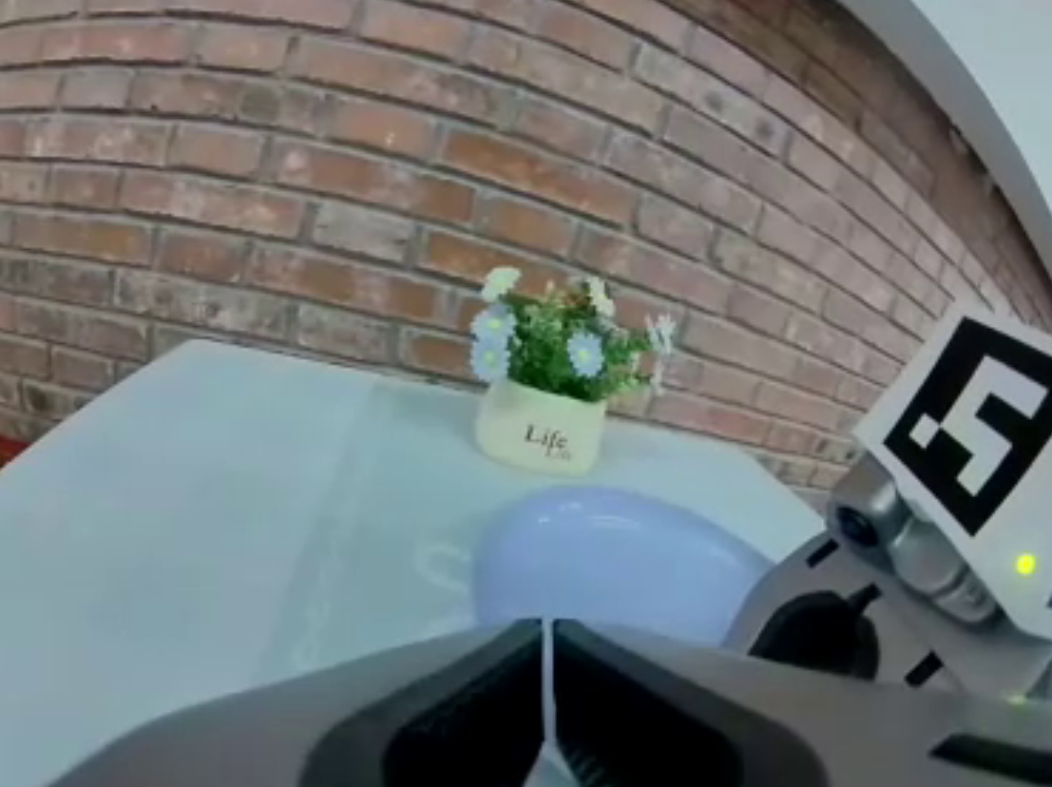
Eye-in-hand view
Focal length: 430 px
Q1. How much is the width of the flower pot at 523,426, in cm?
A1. ~7.0 centimetres

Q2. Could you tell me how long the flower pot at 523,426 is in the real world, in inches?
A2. ~4.6 inches

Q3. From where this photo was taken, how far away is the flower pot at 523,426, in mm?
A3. ~374 millimetres

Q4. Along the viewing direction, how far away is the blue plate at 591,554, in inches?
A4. ~11.6 inches

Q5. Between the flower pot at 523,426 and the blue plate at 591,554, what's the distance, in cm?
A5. ~13.0 centimetres

